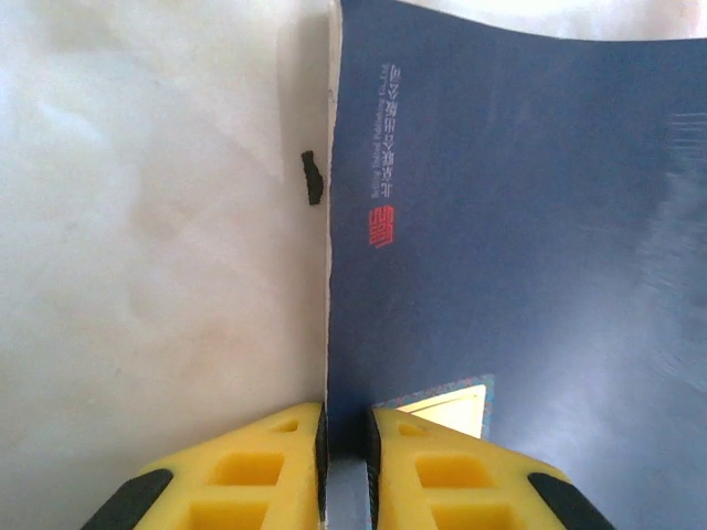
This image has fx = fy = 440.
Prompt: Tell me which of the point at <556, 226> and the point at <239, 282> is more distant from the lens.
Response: point at <556, 226>

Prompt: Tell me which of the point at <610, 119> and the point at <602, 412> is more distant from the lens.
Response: point at <602, 412>

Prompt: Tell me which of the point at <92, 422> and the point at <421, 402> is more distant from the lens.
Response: point at <421, 402>

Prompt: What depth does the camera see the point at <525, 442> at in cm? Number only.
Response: 13

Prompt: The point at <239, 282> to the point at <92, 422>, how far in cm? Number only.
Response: 3

